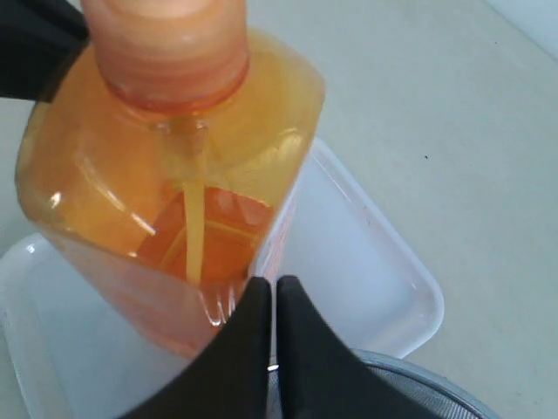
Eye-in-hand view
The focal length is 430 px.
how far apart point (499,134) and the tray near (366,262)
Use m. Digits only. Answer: 0.19
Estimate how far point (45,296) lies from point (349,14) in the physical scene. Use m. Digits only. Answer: 0.40
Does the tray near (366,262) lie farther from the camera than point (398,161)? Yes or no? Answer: no
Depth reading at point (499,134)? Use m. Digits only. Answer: 0.40
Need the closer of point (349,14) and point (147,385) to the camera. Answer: point (147,385)
